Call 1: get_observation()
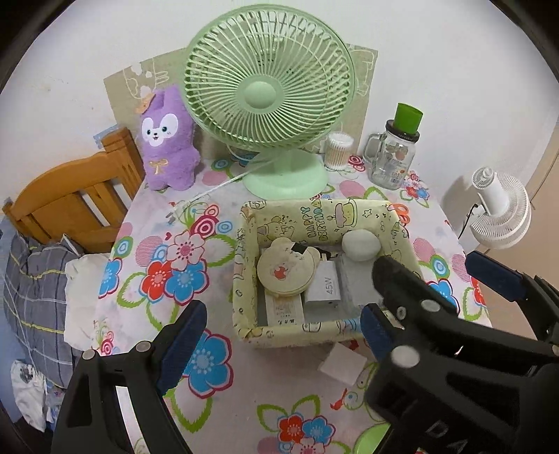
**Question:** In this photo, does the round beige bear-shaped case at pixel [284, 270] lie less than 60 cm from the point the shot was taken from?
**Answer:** yes

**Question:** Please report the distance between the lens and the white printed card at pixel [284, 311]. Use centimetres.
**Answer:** 24.7 cm

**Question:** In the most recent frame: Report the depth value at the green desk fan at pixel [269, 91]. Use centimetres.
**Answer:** 18.7 cm

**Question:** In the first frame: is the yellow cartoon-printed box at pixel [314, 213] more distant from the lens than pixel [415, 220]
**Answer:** no

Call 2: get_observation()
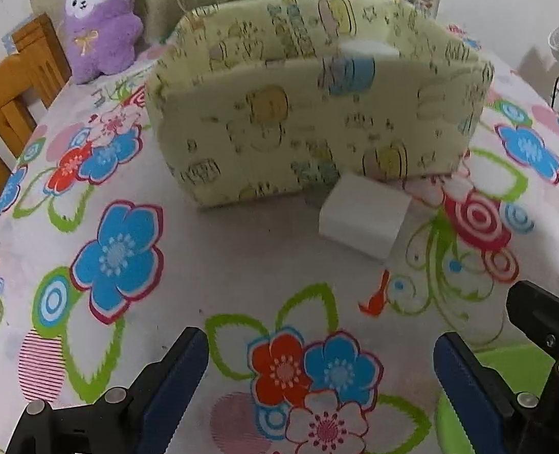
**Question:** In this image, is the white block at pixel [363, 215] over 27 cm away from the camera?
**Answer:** no

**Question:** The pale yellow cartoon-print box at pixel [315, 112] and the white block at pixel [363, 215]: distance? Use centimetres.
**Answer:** 6.3 cm

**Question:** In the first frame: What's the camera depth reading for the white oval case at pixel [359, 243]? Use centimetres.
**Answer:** 27.2 cm

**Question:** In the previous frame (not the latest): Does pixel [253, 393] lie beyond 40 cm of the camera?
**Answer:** no

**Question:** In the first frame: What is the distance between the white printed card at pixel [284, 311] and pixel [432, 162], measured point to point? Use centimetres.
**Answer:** 64.8 cm

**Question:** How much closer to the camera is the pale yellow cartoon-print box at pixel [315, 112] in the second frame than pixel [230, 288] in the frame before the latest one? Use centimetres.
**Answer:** 13.9 cm

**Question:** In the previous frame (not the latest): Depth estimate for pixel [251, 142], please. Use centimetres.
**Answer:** 26.5 cm

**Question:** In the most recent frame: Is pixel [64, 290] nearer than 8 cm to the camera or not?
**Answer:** no

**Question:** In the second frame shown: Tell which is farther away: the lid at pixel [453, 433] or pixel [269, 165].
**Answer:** pixel [269, 165]

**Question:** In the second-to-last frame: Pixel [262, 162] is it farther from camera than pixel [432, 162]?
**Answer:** no

